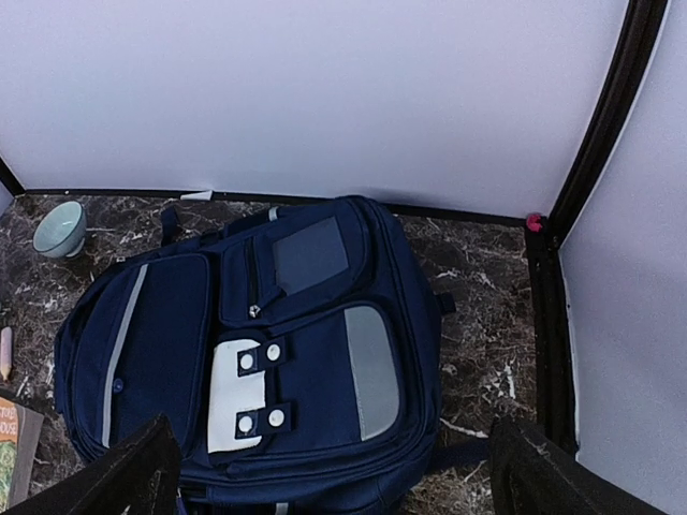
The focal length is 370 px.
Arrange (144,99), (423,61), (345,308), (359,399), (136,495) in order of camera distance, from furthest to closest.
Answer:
(144,99) > (423,61) > (345,308) > (359,399) > (136,495)

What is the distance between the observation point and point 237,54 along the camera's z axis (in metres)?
0.397

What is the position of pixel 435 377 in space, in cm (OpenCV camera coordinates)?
(7.4, 8.7, 25.3)

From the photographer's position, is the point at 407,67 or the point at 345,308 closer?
the point at 345,308

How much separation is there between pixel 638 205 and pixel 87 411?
2.036 feet

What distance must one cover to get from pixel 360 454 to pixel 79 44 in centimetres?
62.9

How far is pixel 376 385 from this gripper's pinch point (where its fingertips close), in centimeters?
17.1

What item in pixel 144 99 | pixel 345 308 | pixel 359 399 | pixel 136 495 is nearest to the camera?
pixel 136 495

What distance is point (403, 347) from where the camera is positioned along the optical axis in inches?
10.69

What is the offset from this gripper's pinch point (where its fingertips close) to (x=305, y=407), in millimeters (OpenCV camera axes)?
(-23, 66, 180)

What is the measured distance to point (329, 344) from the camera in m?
0.296

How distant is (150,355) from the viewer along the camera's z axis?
34.2cm

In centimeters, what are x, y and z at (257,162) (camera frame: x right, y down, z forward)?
(-11.6, -14.4, 53.6)

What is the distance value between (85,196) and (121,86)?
28.3cm

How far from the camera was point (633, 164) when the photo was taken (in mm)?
304

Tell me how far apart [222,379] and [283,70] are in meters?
0.355

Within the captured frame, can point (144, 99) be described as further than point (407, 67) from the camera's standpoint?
Yes

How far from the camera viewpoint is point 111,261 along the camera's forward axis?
51.3cm

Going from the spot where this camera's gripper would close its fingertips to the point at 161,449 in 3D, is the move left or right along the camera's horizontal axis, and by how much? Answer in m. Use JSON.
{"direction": "left", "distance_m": 0.048}

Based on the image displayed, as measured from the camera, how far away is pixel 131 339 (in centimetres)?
35.3

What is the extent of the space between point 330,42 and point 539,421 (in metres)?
0.475

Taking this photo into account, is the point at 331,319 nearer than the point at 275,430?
No

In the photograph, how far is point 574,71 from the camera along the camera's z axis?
0.315m

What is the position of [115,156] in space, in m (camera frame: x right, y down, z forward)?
(-0.400, -0.186, 0.576)

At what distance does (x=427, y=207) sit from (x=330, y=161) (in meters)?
0.157

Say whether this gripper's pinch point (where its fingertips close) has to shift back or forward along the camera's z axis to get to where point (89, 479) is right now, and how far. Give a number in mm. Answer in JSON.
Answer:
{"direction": "back", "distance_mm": 36}

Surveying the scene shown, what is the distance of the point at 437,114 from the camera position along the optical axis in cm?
41.4
